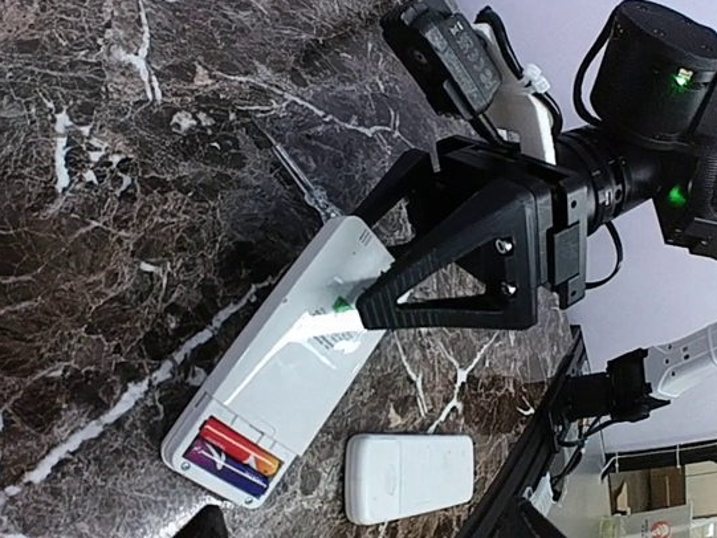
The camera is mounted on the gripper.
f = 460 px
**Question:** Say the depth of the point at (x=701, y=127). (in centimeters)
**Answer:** 18.3 cm

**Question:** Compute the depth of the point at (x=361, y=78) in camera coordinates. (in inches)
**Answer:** 14.4 in

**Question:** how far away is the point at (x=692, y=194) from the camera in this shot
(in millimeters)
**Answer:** 204 mm

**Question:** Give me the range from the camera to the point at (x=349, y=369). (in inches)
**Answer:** 8.2 in

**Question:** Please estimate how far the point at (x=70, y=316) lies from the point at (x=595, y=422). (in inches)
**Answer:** 23.7 in

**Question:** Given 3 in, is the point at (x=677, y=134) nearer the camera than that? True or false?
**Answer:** False

